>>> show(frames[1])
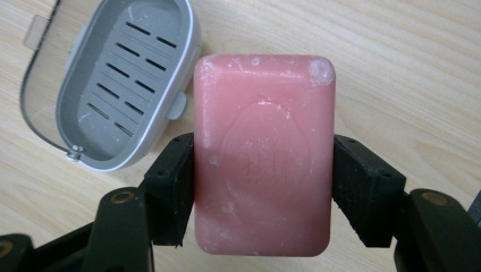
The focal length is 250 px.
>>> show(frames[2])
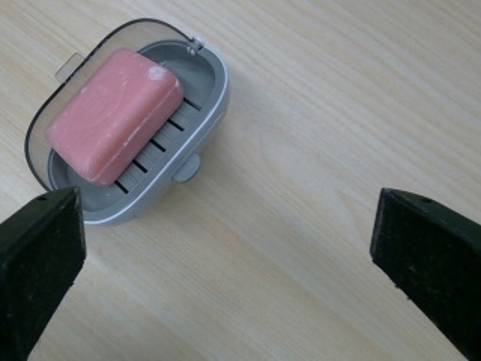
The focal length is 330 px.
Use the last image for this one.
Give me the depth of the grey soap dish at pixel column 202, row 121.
About 185 mm from the camera.
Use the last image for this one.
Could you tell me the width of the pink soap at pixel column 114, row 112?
Somewhere near 49 mm.
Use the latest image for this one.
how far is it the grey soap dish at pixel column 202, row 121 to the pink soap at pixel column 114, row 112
About 48 mm.
